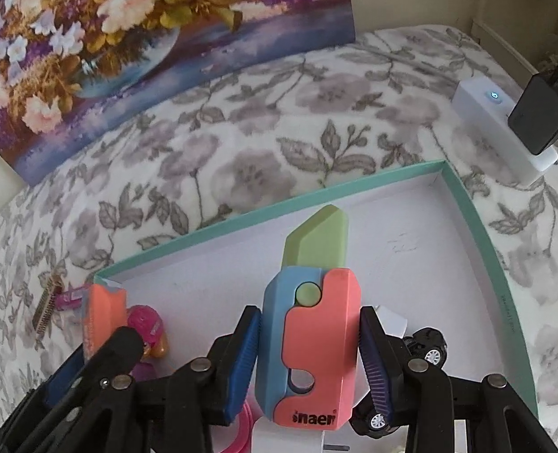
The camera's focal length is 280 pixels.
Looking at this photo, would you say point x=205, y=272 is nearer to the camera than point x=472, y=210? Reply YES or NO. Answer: NO.
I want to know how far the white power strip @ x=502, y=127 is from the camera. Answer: About 16.9 cm.
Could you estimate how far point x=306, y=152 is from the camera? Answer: About 22.9 cm.
